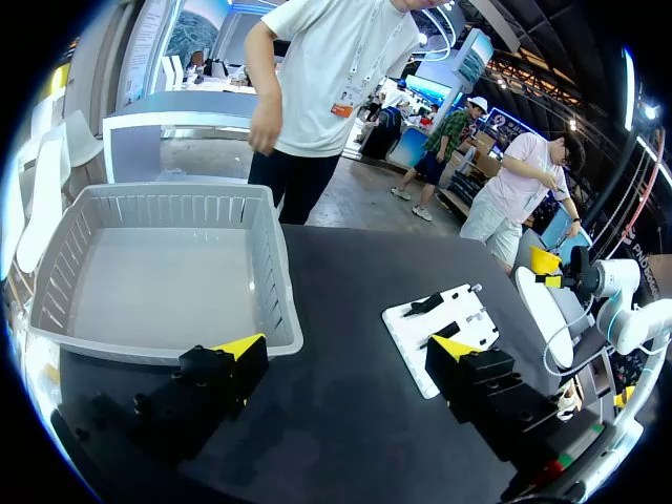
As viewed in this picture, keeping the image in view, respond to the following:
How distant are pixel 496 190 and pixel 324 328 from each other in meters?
1.291

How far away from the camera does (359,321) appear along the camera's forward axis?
295 mm

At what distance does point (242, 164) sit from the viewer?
1777mm

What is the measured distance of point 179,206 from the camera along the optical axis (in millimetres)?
252

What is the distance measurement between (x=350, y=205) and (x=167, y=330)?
1.822 m

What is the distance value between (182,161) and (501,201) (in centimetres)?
247.6

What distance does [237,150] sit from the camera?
1.923 metres

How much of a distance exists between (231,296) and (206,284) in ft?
0.124

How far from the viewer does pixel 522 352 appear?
0.415 m

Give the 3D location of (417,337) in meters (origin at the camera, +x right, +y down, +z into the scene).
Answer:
(0.109, 0.124, 0.312)

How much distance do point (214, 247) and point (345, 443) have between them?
304 millimetres

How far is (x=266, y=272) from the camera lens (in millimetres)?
240

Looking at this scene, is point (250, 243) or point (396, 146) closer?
point (250, 243)

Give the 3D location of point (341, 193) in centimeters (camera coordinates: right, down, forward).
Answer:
(-4.0, -58.7, 199.9)

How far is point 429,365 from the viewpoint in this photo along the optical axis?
0.331 feet

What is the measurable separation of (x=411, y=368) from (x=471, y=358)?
0.234m

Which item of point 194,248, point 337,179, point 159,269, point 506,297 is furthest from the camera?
point 337,179

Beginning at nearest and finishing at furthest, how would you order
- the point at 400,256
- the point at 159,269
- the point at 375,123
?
the point at 159,269 < the point at 400,256 < the point at 375,123

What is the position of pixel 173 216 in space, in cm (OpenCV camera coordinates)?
(-26.1, -6.1, 25.7)

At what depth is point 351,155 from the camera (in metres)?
2.786

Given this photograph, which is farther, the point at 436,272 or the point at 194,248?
the point at 436,272

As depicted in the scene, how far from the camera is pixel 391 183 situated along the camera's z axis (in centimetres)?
277.0
